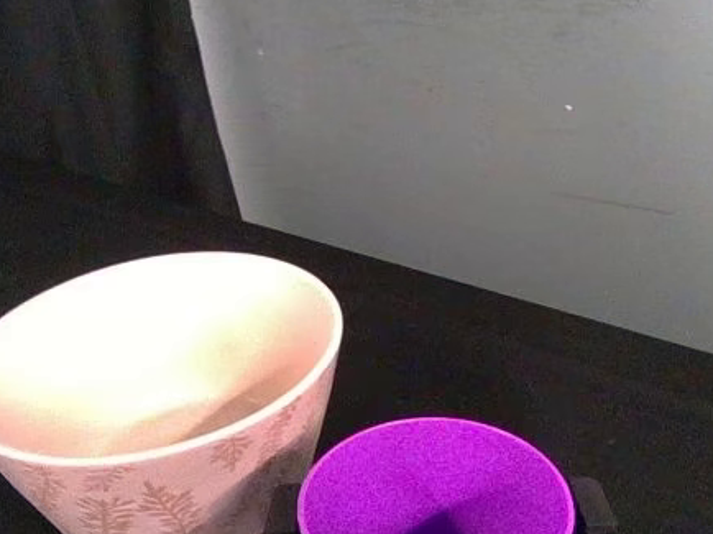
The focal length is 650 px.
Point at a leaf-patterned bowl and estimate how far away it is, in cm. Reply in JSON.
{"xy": [145, 501], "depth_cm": 18.8}
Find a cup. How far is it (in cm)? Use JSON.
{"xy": [432, 524], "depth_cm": 16.4}
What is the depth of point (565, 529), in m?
0.135
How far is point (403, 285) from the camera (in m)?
0.409
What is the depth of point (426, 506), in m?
0.163
